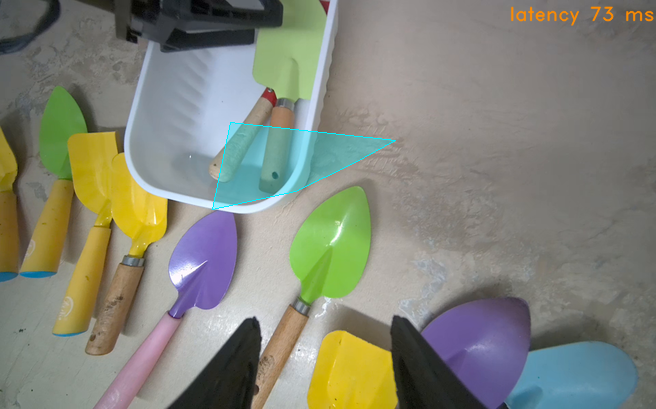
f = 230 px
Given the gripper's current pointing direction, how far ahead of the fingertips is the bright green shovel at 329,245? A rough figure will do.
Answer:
12 centimetres
